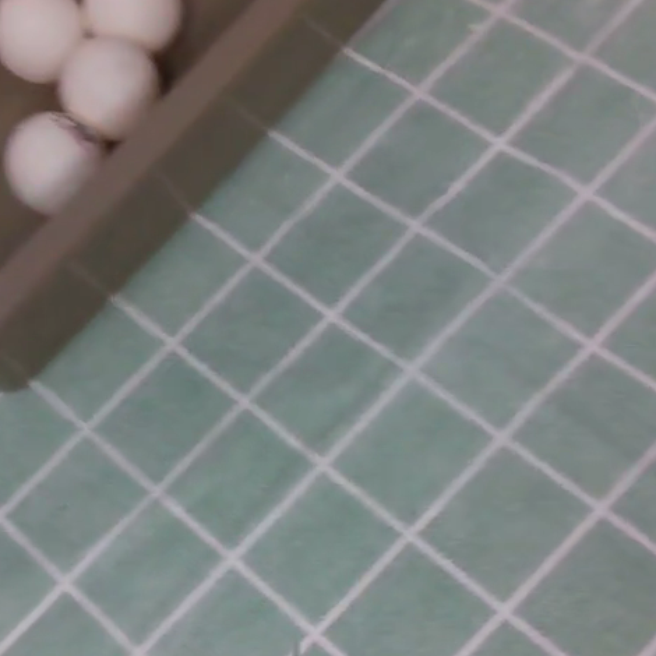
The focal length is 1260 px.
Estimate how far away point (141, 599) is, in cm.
43.9
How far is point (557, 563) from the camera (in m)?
0.415
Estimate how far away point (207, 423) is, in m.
0.463
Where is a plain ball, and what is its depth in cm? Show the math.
Location: (52, 148)
Opposite edges: (13, 192), (80, 125)
Apparent size = sqrt((80 - 13)^2 + (192 - 125)^2) = 95 px
Real size: about 3.7 cm
Distance = focal length * real size / apparent size = 1260 * 3.7 / 95 = 49.1 cm
